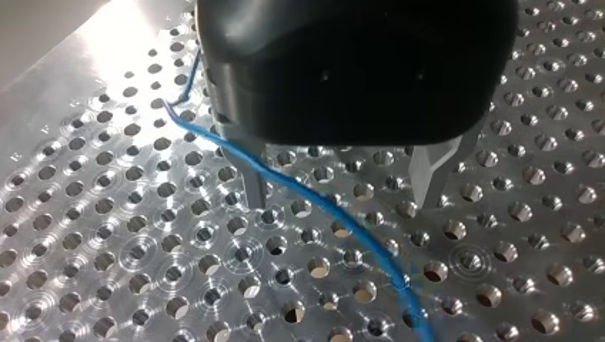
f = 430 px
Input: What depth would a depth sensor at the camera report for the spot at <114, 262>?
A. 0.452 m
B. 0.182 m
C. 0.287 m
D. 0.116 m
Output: B
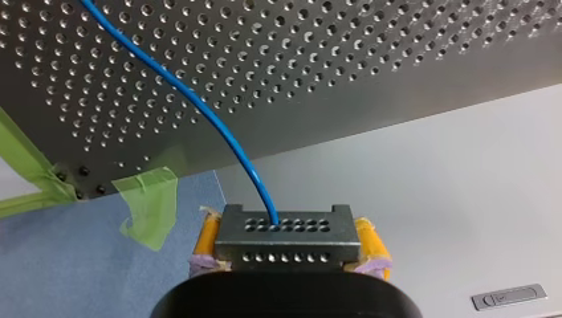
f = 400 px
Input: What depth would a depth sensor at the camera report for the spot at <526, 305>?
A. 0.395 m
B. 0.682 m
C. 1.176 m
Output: B
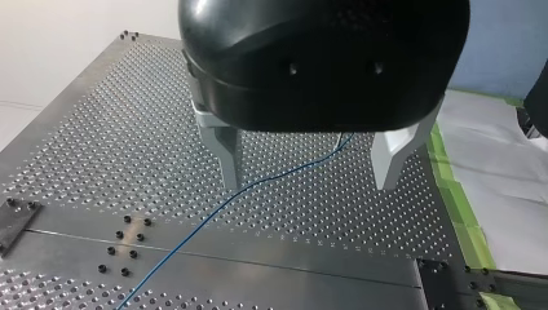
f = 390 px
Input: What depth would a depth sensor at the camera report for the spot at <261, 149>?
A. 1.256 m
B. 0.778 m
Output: B
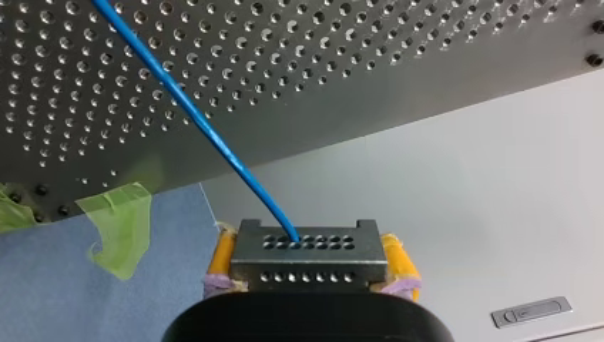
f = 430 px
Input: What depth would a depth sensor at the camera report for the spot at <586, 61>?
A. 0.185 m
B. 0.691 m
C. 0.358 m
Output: C
